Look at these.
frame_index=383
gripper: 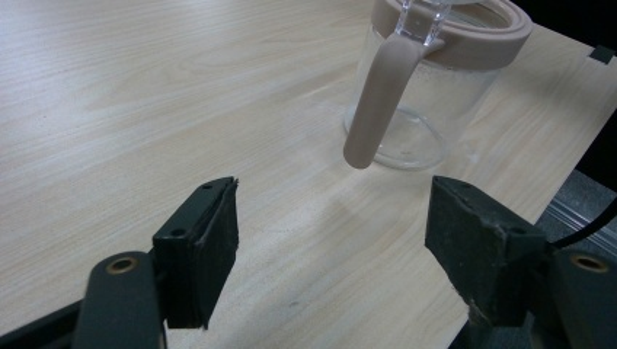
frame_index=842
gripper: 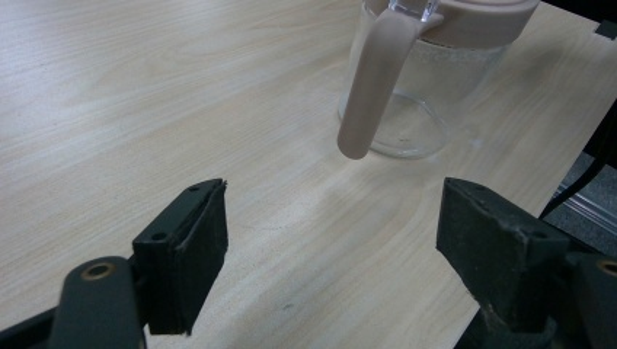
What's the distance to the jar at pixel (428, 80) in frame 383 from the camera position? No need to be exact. I'd estimate 16 cm.
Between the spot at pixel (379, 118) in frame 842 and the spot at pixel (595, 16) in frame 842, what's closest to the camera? The spot at pixel (379, 118) in frame 842 is closer.
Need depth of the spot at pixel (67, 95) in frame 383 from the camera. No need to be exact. The camera is 22 cm from the spot at pixel (67, 95) in frame 383.
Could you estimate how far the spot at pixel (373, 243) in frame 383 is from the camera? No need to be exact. Roughly 17 cm.
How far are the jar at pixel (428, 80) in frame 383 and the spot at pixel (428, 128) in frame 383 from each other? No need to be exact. They're about 3 cm apart.
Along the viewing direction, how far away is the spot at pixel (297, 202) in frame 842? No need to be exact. Estimated at 17 cm.
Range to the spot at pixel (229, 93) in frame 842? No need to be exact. 23 cm.
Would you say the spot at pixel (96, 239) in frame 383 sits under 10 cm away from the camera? No
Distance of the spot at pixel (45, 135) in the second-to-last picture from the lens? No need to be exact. It's about 19 cm away.
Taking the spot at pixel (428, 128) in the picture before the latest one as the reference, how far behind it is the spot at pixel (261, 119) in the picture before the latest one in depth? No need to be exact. 4 cm, approximately.
